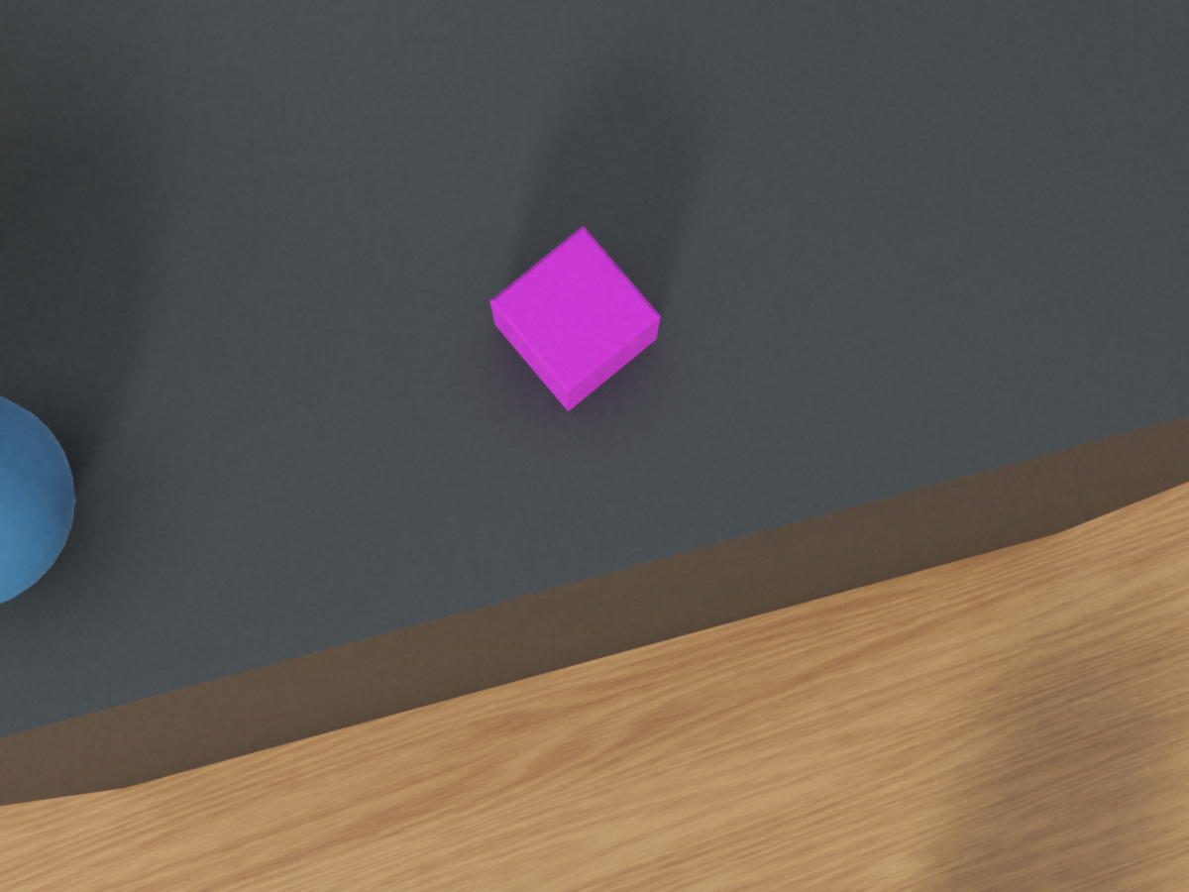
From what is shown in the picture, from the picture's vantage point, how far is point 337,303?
1.197 ft

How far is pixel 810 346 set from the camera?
364mm

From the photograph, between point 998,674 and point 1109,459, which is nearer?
point 1109,459

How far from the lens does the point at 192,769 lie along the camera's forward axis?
0.85 meters

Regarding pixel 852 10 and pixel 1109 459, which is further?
pixel 1109 459

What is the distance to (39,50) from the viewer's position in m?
0.37

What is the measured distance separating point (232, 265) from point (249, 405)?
0.03 metres

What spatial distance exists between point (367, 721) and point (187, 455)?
0.50 meters

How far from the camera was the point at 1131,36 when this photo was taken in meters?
0.37

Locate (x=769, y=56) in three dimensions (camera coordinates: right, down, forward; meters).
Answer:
(0.034, -0.077, 0.372)

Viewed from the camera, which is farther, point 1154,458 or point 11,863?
point 11,863

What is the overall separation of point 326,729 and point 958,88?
0.52 meters

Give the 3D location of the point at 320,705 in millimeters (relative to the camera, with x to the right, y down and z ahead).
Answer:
(-83, 79, 572)

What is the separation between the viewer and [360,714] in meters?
0.74

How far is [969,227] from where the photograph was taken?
36.8cm

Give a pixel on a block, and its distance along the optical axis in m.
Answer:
(575, 318), 0.342 m

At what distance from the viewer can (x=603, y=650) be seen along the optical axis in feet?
2.54

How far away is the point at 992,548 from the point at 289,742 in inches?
12.81
